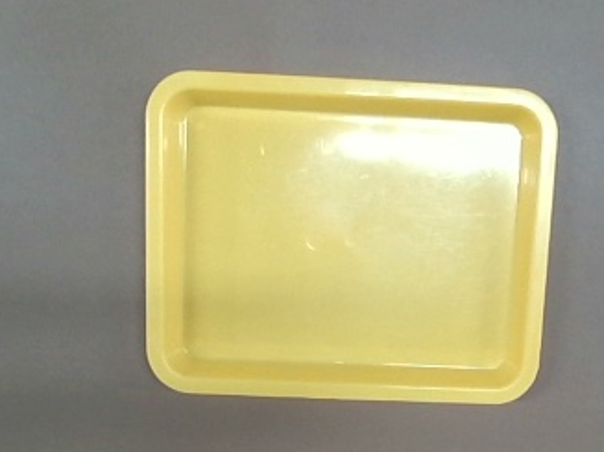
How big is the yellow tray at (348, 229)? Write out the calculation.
Physical size ≈ 33.2 cm
Opposite edges: (147, 230), (548, 249)
Apparent size = √((548 − 147)² + (249 − 230)²) = 401 px
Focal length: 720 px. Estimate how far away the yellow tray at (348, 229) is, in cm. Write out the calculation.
Depth = focal length × physical size ÷ apparent size = 720 × 33.2 ÷ 401 = 59.6 cm
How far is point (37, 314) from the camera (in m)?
0.618
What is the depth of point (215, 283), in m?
0.621
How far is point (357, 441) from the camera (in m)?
0.647
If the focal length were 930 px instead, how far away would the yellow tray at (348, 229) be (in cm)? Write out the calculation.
Depth = focal length × physical size ÷ apparent size = 930 × 33.2 ÷ 401 = 77.0 cm
